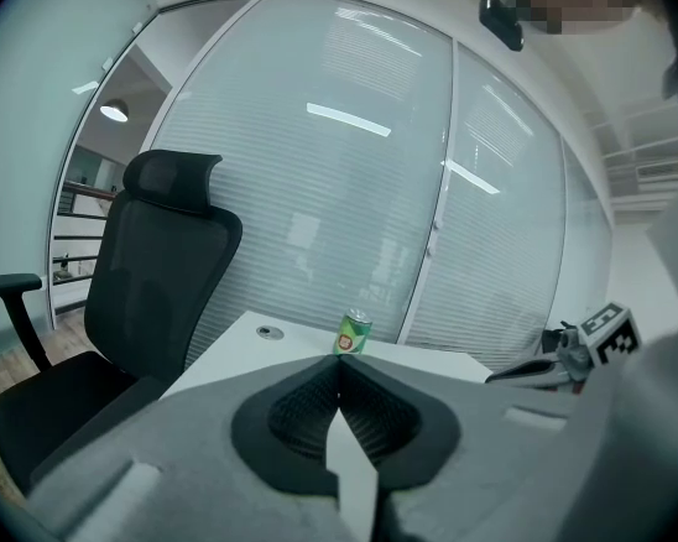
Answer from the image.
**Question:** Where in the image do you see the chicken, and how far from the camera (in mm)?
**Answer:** no chicken in view

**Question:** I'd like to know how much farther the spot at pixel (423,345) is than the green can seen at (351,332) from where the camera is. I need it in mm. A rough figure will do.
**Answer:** 277

